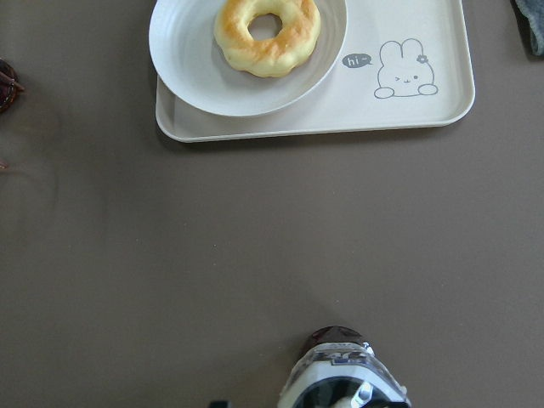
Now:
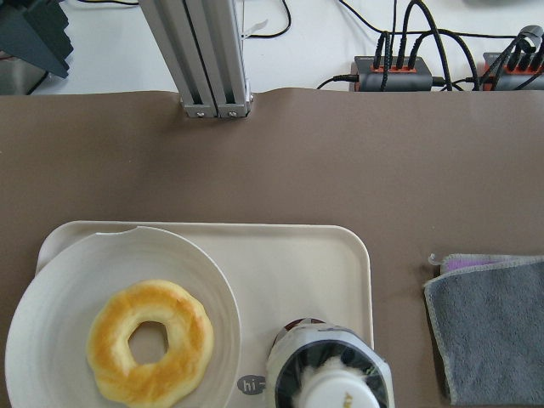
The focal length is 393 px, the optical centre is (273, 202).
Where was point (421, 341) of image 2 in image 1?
[505, 14]
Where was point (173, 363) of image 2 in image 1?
[290, 30]
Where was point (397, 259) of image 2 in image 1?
out of view
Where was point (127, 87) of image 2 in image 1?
out of view
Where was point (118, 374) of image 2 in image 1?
[245, 42]
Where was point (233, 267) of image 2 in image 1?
out of view
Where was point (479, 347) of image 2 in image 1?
out of view
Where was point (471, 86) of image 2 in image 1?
out of view
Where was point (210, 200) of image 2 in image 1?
out of view
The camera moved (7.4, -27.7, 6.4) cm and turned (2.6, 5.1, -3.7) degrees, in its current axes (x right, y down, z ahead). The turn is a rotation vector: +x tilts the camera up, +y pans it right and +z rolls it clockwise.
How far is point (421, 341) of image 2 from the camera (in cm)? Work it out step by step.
In image 1: (505, 14)
Lens distortion: small
Corrected for the turn = (505, 14) rotated by (-2.6, -5.1, 3.7) degrees = (466, 57)
Parallax in y = 57 - 341 = -284 px
Pixels from centre = 57 - 202 = -145 px
Depth = (focal length · move down - pixels from centre · move ahead) / parallax = (393 · (-27.7) - (-145) · 6.4) / (-284) = (-10886.1 - (-928)) / (-284) = -9958.1 / (-284) = 35.1 cm
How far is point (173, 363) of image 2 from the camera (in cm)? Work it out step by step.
In image 1: (290, 30)
Lens distortion: small
Corrected for the turn = (290, 30) rotated by (-2.6, -5.1, 3.7) degrees = (265, 51)
Parallax in y = 51 - 363 = -312 px
Pixels from centre = 51 - 202 = -151 px
Depth = (focal length · move down - pixels from centre · move ahead) / parallax = (393 · (-27.7) - (-151) · 6.4) / (-312) = (-10886.1 - (-966.4)) / (-312) = -9919.7 / (-312) = 31.8 cm
